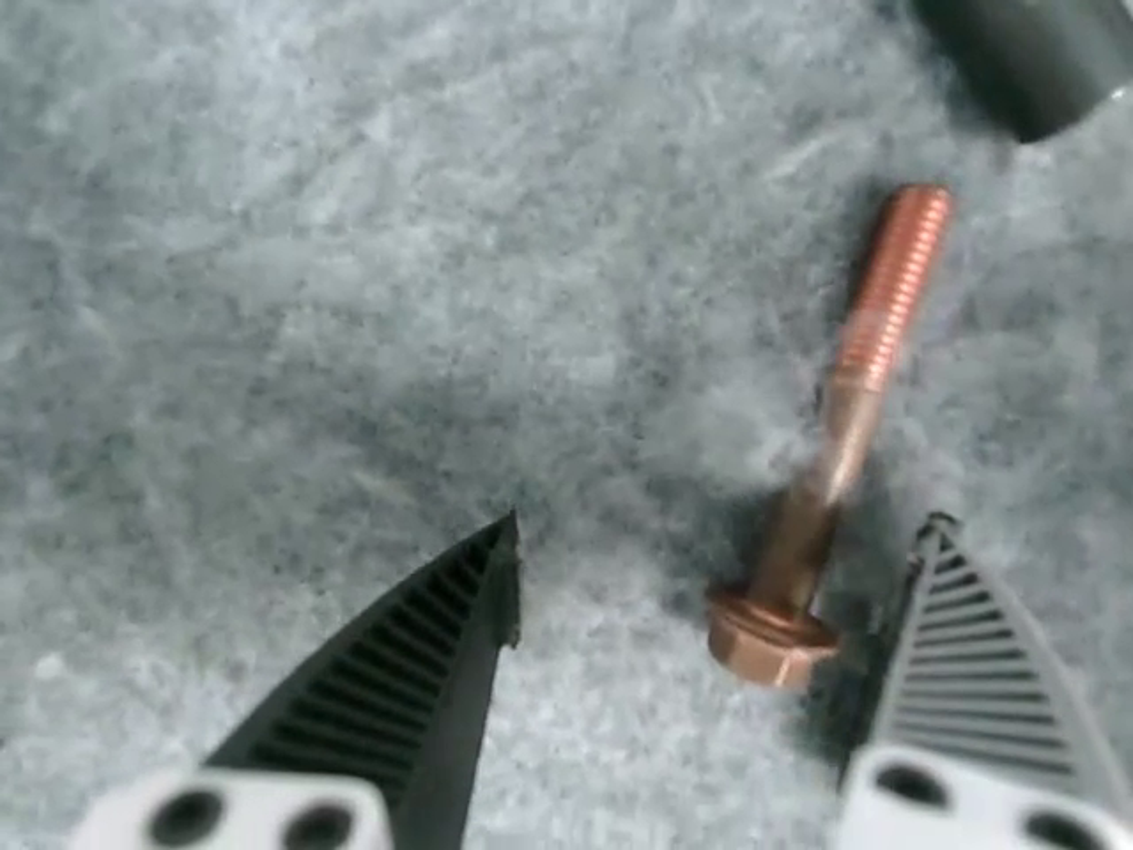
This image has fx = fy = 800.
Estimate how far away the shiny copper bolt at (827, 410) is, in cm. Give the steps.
Actual size ≈ 6.5 cm
Endpoints: (757, 681), (871, 244)
Apparent size = √((871 − 757)² + (681 − 244)²) = 452 px
Depth = focal length × actual size ÷ apparent size = 800 × 6.5 ÷ 452 = 11.5 cm
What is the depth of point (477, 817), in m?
0.13
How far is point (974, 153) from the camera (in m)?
0.11
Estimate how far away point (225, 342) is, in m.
0.12
